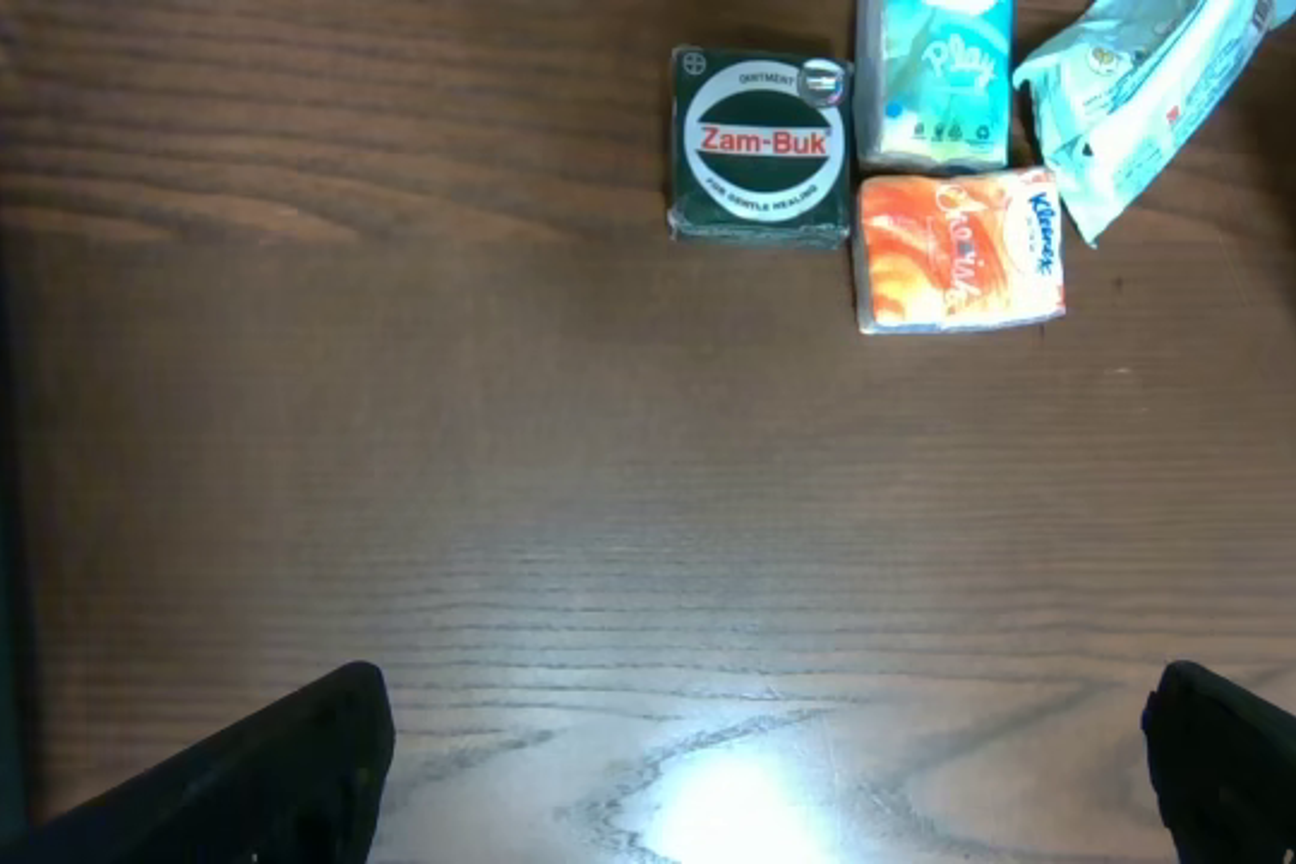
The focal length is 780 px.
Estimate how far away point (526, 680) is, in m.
0.29
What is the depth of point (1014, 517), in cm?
31.0
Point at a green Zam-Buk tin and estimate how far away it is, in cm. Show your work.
Position in the image: (762, 118)
Edge pixels: (760, 243), (763, 53)
Size in the image = √((763 − 760)² + (243 − 53)²) = 190 px
Actual size ≈ 6.6 cm
Depth = focal length × actual size ÷ size in the image = 780 × 6.6 ÷ 190 = 27.1 cm
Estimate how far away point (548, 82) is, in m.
0.28
